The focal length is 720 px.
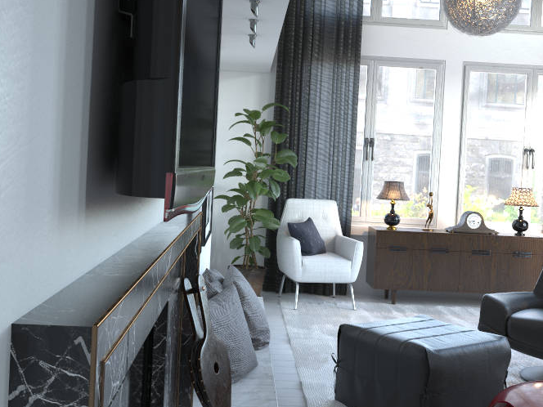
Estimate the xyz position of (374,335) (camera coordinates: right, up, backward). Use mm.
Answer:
(450, -578, -3194)

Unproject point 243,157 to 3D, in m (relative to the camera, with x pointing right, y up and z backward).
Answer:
(-0.24, 0.40, -6.29)

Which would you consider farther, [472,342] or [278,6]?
[278,6]

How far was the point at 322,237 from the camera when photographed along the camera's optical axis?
606 centimetres

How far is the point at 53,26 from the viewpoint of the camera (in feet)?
2.51

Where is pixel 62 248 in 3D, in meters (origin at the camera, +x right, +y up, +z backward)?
(-0.25, -0.05, -0.86)

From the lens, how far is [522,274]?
19.5ft

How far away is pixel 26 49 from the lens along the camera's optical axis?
68 centimetres

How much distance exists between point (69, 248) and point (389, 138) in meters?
5.64

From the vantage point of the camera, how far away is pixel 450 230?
5.98 metres

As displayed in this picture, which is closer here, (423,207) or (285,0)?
(285,0)

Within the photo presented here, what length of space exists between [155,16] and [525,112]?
595 centimetres

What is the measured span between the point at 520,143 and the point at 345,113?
1609mm

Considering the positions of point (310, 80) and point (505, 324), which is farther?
point (310, 80)

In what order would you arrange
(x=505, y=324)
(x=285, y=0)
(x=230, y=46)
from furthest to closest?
1. (x=230, y=46)
2. (x=505, y=324)
3. (x=285, y=0)

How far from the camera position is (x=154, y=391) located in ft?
6.13

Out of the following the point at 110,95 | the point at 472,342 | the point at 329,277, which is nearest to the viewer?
the point at 110,95

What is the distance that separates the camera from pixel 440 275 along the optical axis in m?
5.91

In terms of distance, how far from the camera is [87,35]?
93cm

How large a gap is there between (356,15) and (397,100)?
2.71 ft

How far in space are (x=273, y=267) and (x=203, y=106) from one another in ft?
15.8

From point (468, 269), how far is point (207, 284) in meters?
3.19

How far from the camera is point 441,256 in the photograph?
5900 millimetres
